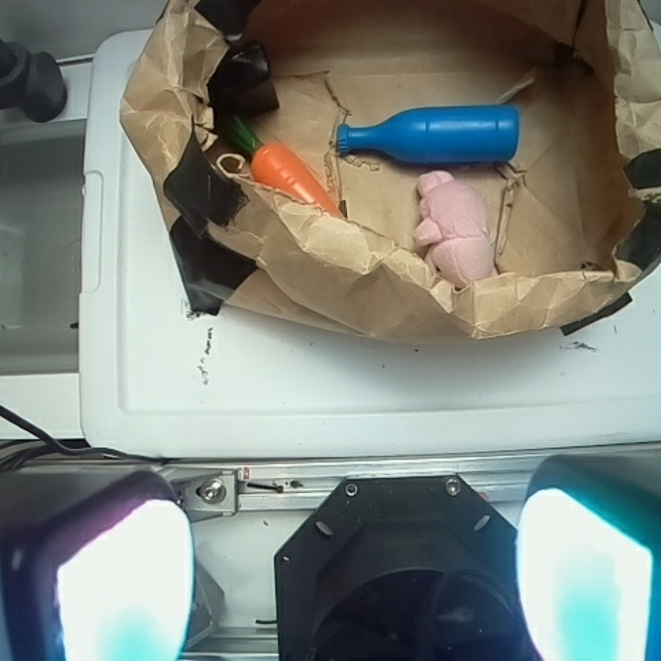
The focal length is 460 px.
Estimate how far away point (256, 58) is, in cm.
26.0
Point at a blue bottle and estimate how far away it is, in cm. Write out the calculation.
Location: (434, 134)
Endpoints: (336, 139), (519, 133)
Apparent size = √((519 - 336)² + (139 - 133)²) = 183 px
Actual size ≈ 11.4 cm
Distance = focal length × actual size / apparent size = 460 × 11.4 / 183 = 28.7 cm
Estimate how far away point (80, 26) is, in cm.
30.4
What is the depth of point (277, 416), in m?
0.29
